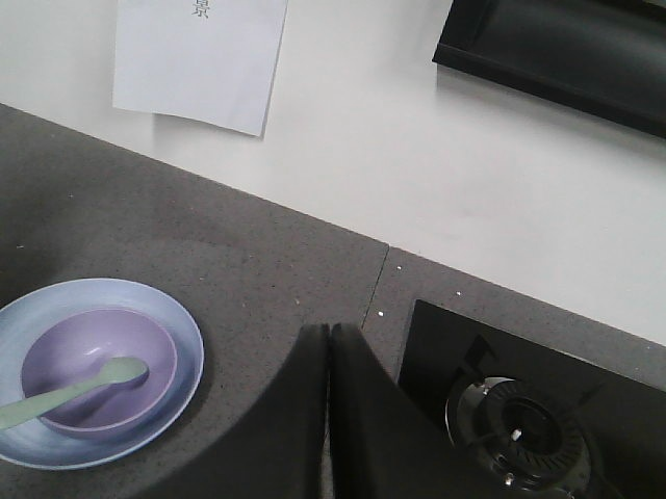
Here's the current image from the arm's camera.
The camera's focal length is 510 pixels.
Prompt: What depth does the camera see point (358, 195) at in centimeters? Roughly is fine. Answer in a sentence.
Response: The range from the camera to point (358, 195) is 78 cm.

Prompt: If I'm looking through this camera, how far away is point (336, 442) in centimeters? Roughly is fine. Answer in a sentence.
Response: Measured from the camera, point (336, 442) is 10 cm away.

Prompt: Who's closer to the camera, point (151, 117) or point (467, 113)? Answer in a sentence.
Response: Of point (151, 117) and point (467, 113), the camera is closer to point (467, 113).

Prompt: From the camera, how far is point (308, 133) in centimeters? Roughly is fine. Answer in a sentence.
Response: The camera is separated from point (308, 133) by 75 cm.

